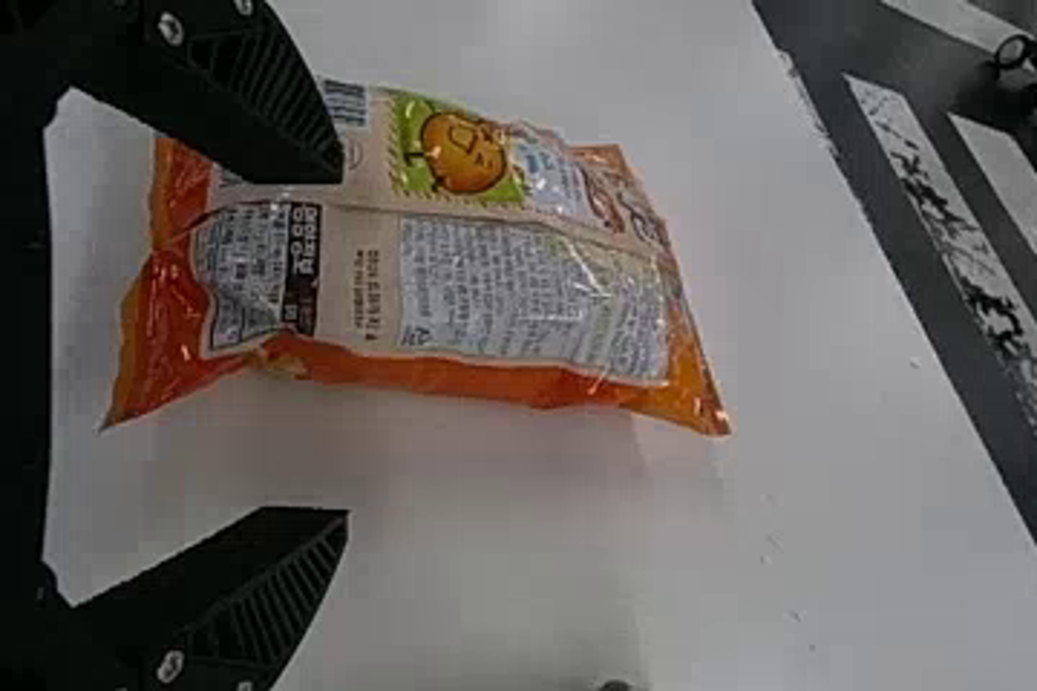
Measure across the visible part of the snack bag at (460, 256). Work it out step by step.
Real span: about 20.4 cm
Opposite edges: (153, 252), (672, 259)
Apparent span = sqrt((672 - 153)^2 + (259 - 252)^2) = 519 px
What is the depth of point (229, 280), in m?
0.192
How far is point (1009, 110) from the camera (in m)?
3.416
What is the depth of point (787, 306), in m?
0.402
